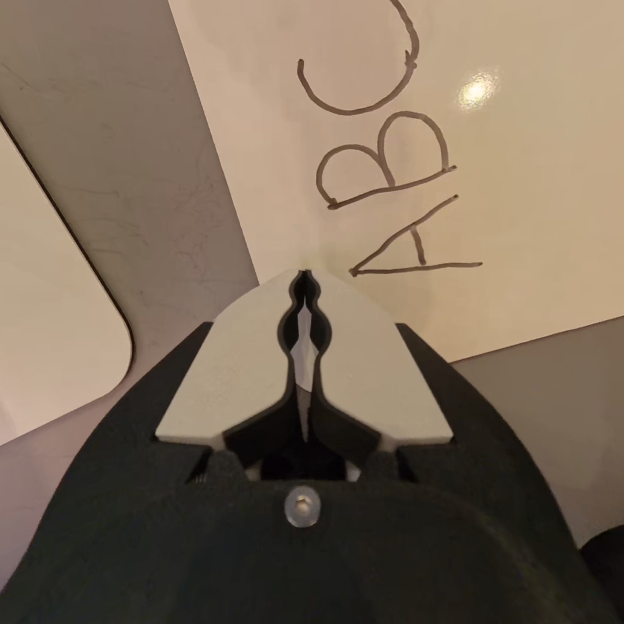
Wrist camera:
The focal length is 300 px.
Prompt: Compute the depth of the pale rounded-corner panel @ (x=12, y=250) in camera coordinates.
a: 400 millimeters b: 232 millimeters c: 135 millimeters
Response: c

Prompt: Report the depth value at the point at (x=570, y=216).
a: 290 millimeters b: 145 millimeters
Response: b

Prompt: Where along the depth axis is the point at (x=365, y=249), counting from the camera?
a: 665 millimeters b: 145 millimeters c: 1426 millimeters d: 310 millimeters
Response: b

